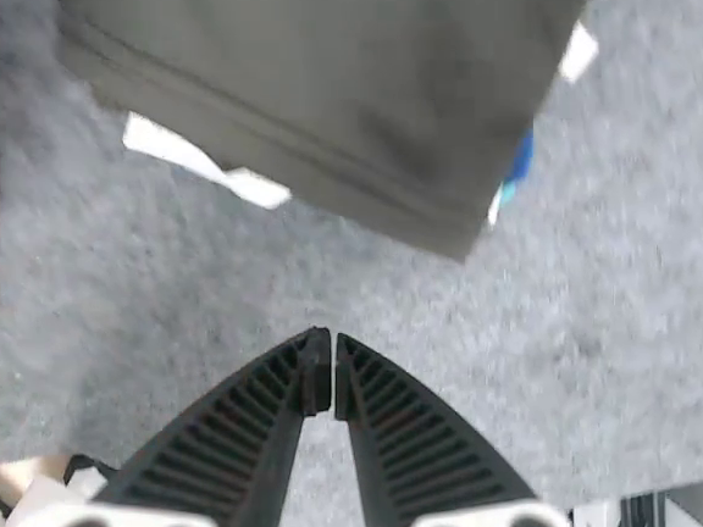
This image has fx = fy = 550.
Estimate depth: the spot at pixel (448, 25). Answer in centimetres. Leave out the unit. 16.8
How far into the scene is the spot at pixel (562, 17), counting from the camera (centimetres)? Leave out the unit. 16.8
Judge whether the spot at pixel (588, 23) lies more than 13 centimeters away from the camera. Yes
